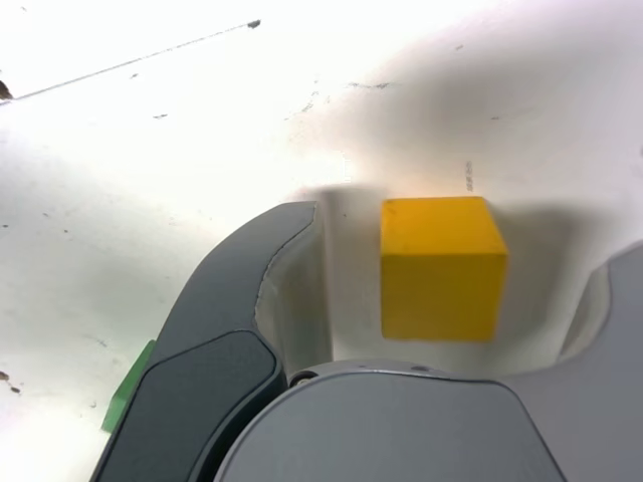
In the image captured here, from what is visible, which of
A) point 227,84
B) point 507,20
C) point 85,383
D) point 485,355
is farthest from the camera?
point 85,383

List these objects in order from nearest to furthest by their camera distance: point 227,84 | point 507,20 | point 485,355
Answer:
point 507,20, point 227,84, point 485,355

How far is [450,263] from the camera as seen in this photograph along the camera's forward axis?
12.5 cm

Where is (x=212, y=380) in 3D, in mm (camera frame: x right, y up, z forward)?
(-18, -24, 67)

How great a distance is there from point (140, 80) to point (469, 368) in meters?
0.204

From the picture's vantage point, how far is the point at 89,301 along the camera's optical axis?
220mm

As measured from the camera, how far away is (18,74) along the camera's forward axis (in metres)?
0.153

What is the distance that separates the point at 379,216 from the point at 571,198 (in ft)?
0.241

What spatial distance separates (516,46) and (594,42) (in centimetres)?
2.3

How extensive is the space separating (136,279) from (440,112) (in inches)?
6.61

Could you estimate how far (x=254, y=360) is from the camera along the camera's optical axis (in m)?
0.070

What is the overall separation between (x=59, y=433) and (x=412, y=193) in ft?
1.106

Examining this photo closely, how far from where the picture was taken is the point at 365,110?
0.143m

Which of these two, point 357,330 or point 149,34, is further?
point 357,330

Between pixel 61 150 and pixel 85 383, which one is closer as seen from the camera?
pixel 61 150

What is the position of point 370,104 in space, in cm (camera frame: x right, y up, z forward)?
(1.9, 4.9, 14.1)

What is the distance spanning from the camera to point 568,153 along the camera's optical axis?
0.141m

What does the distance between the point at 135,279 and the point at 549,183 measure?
19.8cm

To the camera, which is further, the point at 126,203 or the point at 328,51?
the point at 126,203

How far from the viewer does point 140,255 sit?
19.6 cm

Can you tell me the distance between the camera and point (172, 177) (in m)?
0.169

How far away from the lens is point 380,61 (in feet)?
0.436

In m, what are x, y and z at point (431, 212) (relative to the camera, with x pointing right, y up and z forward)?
(0.042, 0.011, 0.147)
